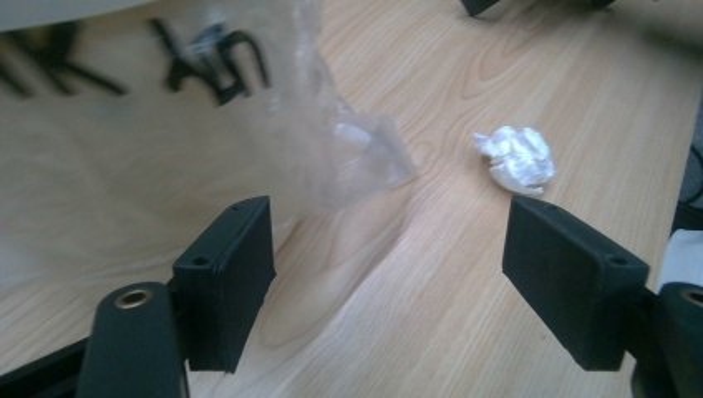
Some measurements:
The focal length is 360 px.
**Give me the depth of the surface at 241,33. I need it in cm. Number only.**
7.9

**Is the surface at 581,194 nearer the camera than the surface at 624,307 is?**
no

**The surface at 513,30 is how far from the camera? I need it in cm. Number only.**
30.2

